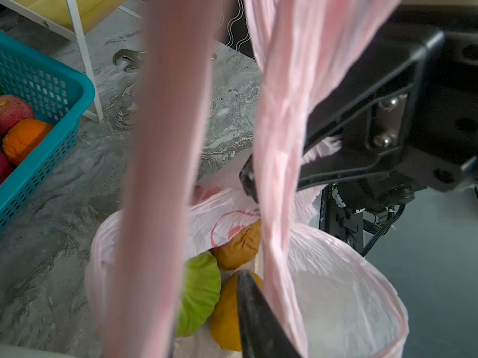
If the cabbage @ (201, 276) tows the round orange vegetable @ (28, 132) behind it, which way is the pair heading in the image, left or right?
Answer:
Right.
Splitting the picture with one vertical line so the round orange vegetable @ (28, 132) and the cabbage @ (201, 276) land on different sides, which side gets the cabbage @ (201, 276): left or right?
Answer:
Right.
